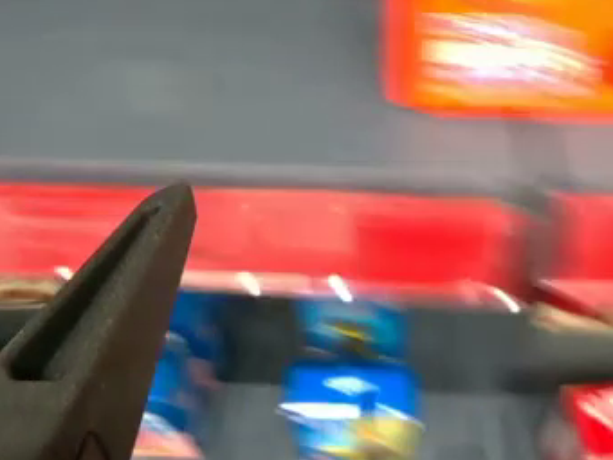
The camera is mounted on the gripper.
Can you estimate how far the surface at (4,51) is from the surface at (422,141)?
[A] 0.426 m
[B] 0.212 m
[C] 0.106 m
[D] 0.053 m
[B] 0.212 m
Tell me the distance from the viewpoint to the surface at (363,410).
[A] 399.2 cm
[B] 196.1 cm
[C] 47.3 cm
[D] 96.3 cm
[C] 47.3 cm
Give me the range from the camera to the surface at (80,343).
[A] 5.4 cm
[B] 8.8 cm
[B] 8.8 cm
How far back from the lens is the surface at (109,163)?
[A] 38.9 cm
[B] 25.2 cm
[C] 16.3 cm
[B] 25.2 cm
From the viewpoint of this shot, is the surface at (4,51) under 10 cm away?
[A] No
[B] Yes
[A] No
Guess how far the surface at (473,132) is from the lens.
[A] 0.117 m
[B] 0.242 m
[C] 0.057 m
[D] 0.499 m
[B] 0.242 m
